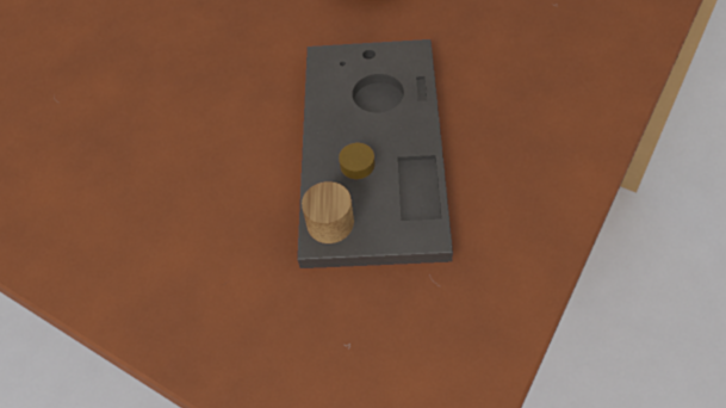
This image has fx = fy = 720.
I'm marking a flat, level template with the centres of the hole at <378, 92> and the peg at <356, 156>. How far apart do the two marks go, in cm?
7 centimetres.

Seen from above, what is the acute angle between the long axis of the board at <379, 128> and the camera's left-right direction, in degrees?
89°.

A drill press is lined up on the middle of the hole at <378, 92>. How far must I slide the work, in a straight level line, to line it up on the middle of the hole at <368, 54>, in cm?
4 centimetres.

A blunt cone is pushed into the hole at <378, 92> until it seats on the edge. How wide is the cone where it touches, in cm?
4 centimetres.

